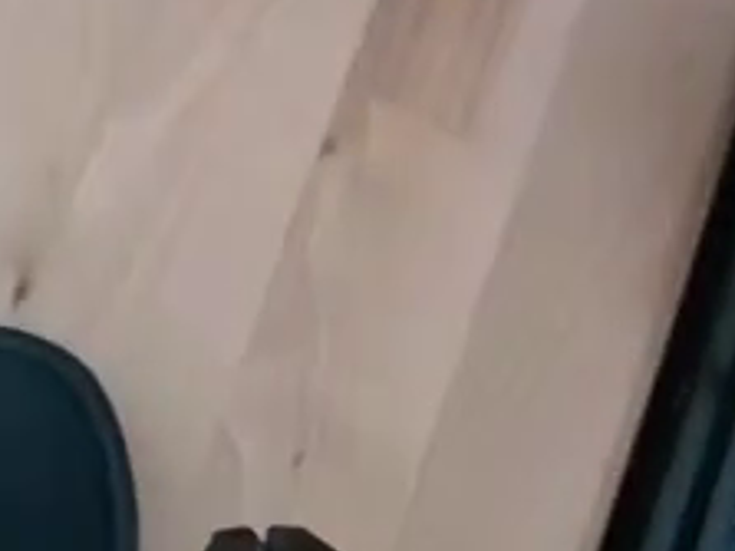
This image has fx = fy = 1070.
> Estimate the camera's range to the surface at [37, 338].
Around 20.0 cm.
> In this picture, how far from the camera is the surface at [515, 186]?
Roughly 26.6 cm.
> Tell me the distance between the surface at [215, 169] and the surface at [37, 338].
Roughly 6.0 cm in a straight line.
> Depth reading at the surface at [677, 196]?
That's 28.2 cm.
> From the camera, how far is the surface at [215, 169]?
Roughly 23.8 cm from the viewpoint.
